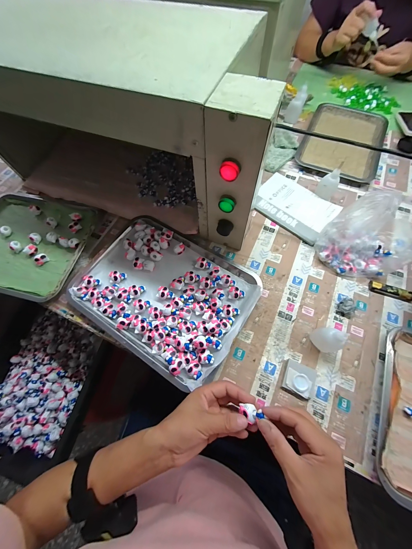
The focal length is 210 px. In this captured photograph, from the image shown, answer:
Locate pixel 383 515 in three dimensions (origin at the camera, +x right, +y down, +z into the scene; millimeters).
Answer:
(632, 859, 737)

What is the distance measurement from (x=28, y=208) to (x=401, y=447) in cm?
91.4

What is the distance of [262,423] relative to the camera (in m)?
0.264

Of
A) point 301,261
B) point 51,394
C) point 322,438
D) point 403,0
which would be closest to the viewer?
point 322,438

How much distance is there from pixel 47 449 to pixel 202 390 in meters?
0.515

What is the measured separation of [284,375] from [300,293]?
0.540 ft

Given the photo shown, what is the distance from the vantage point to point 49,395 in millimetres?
541

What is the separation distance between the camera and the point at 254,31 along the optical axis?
317 mm

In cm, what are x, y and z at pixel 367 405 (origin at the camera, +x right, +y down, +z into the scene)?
(27.4, 22.2, 35.1)

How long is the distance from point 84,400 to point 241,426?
43.7 cm

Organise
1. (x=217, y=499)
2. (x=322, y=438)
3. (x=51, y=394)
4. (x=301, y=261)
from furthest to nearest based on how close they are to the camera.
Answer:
(x=51, y=394)
(x=301, y=261)
(x=217, y=499)
(x=322, y=438)

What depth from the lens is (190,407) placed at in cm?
28.5

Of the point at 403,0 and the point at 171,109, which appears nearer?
the point at 171,109

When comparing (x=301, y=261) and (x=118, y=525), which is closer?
(x=118, y=525)

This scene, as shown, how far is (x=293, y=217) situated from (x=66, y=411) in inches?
29.90

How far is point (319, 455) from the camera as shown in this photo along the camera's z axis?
0.752 ft

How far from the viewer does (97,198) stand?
20.35 inches

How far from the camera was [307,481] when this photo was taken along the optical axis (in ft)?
0.721

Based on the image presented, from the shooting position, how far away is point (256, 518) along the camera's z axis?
12.52 inches

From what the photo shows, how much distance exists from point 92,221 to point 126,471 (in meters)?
0.490

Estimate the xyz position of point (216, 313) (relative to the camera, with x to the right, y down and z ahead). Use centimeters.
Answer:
(2.1, 7.5, 40.4)

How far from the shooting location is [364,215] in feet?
1.344

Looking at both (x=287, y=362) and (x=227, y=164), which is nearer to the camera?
(x=227, y=164)
